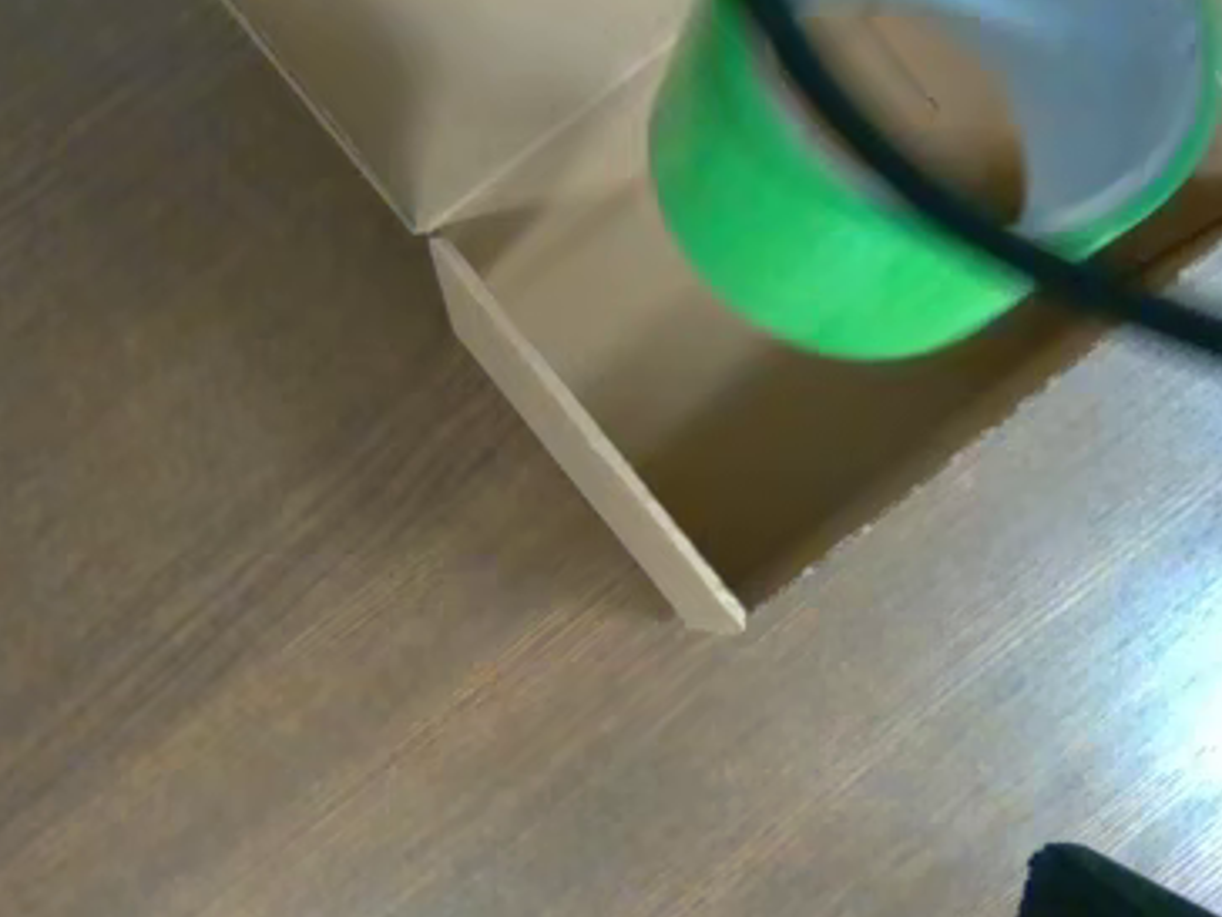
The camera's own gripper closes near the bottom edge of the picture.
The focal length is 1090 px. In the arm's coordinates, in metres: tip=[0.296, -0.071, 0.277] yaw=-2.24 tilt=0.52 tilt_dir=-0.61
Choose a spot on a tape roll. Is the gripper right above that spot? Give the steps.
Tape roll: pixel (1089, 21)
Spot straight below the gripper: (526, 664)
Error right in the picture ≈ 0.104 m
Error up in the picture ≈ 0.132 m
Picture right, in the arm's axes = (cos(yaw), sin(yaw)) = (cos(-2.24), sin(-2.24)) = (-0.620, -0.784)
Picture up, in the arm's axes = (-sin(yaw), cos(yaw)) = (0.784, -0.620)
Move = error right × picture right + error up × picture up = 0.104 × (-0.620, -0.784) + 0.132 × (0.784, -0.620) = (0.039, -0.163) m
New position = tip + move = (0.296, -0.071) + (0.039, -0.163) = (0.335, -0.234) m
Length of the move = √(0.039² + (-0.163)²) = 0.168 m
Lined up (within 0.02 m)? 0.168 ≥ 0.02, so no
